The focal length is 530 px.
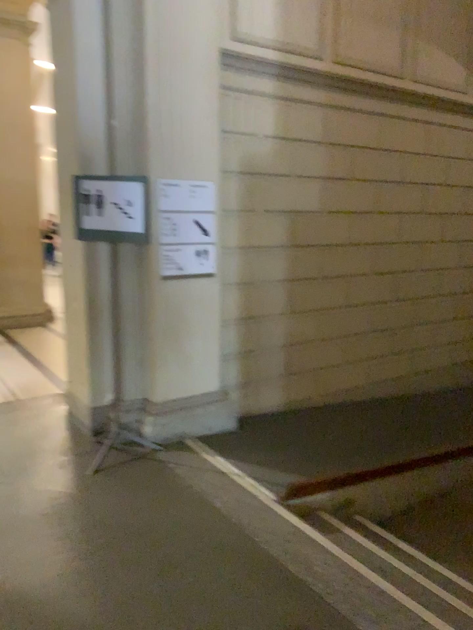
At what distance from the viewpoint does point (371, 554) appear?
8.90 ft

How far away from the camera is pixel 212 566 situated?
2379 mm

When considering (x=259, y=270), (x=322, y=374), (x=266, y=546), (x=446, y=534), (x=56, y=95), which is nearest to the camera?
(x=266, y=546)

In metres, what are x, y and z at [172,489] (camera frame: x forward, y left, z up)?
(3.05, 0.38, -1.02)

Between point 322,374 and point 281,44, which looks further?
point 322,374

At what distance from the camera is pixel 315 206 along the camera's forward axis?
450 centimetres

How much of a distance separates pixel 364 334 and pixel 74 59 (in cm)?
330

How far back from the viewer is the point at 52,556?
245 centimetres

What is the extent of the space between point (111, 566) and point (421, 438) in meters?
2.65

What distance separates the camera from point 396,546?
292cm

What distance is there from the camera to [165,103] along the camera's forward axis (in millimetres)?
3451

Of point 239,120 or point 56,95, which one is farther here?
point 239,120

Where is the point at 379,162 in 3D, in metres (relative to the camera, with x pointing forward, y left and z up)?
(4.81, -1.30, 1.38)

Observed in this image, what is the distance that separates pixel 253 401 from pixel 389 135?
107 inches

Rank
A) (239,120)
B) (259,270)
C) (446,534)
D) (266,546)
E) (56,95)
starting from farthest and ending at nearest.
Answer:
(259,270), (239,120), (56,95), (446,534), (266,546)

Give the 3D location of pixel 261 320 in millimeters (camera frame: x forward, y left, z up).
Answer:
(4348, -195, -56)

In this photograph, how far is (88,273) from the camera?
3762 mm

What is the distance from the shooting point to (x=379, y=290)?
195 inches

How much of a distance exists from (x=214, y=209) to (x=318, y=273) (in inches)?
49.5

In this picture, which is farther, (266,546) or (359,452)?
(359,452)

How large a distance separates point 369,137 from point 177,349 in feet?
8.58

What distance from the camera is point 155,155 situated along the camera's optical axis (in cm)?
346

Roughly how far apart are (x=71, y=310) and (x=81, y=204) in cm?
94
